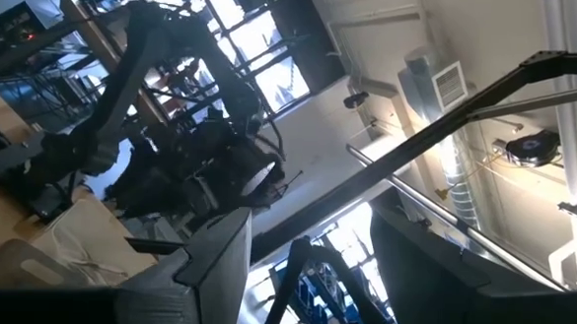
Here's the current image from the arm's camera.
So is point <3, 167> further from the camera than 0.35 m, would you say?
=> Yes
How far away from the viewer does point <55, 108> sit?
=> 2.27 m
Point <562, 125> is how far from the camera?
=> 1.81 m
